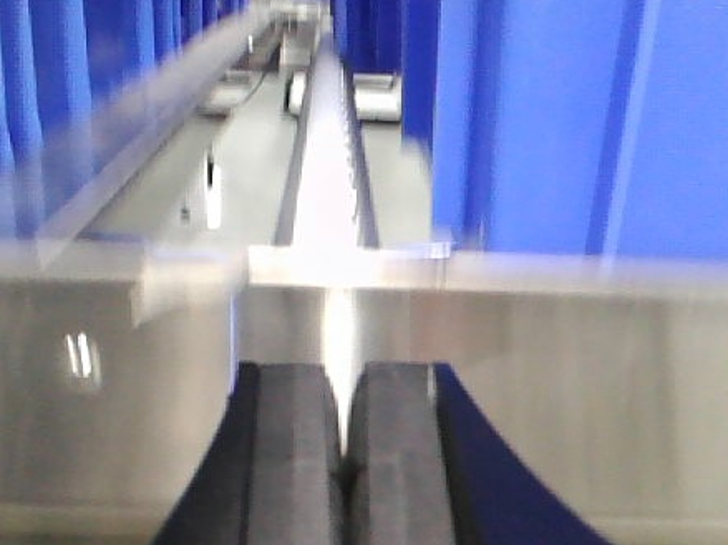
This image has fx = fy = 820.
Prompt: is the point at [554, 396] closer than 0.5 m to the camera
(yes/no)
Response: Yes

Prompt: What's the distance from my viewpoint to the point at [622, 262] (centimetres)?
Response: 21.7 cm

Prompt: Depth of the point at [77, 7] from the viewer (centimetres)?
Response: 35.2 cm

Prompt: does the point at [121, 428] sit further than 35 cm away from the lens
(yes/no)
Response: No

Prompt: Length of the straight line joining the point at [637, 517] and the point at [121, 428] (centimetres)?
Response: 12.9 cm

